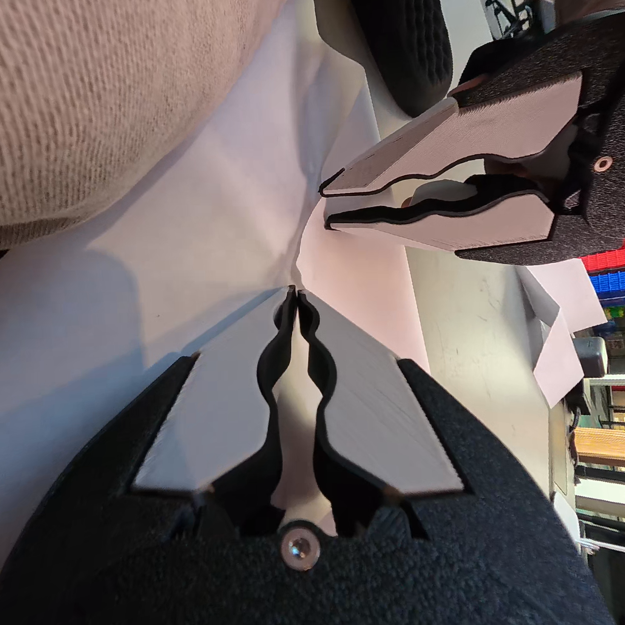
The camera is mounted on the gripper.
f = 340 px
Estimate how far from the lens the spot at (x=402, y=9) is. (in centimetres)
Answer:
It's 24.6 cm away.
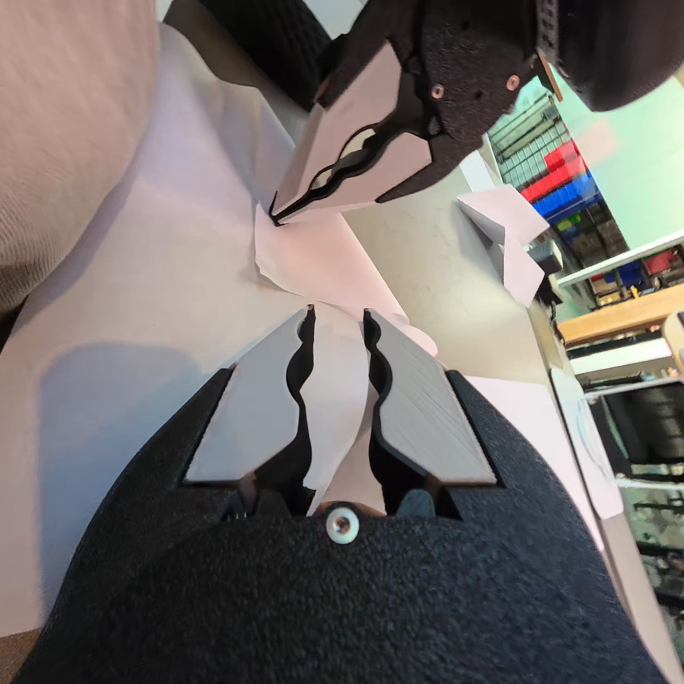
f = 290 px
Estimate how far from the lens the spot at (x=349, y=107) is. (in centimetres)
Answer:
It's 15.0 cm away.
